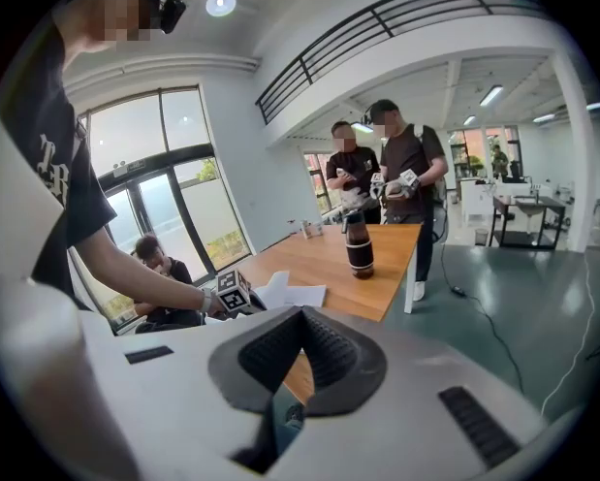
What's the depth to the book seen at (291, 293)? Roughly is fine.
roughly 55 centimetres
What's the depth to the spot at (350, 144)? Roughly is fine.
roughly 114 centimetres
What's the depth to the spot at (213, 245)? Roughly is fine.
roughly 292 centimetres
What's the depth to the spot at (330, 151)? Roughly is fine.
roughly 485 centimetres
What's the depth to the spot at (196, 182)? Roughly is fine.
roughly 257 centimetres
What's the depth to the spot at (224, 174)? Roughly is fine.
roughly 268 centimetres
